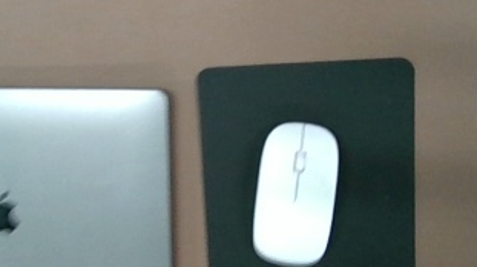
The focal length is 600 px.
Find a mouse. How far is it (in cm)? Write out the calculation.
Position in the image: (301, 158)
Edge pixels: (288, 266), (303, 123)
Size in the image = √((303 − 288)² + (266 − 123)²) = 144 px
Real size ≈ 11.5 cm
Distance = focal length × real size ÷ size in the image = 600 × 11.5 ÷ 144 = 47.9 cm
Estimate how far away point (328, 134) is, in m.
0.450
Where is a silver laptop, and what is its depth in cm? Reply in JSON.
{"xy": [16, 204], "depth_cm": 51.4}
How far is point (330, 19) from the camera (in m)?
0.443
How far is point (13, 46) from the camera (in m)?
0.497
